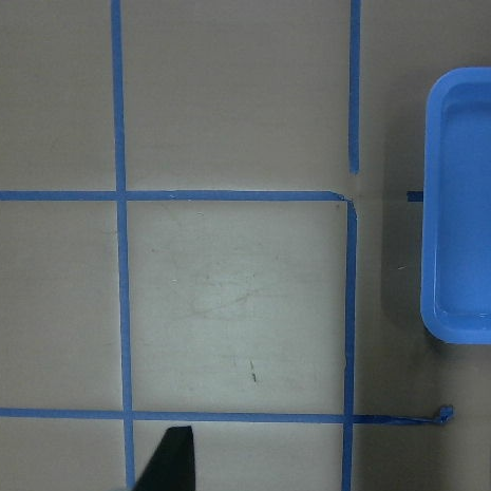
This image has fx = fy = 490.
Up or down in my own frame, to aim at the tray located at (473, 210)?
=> Up.
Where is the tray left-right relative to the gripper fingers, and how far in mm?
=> 155 millimeters right.
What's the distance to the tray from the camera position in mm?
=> About 503 millimeters.
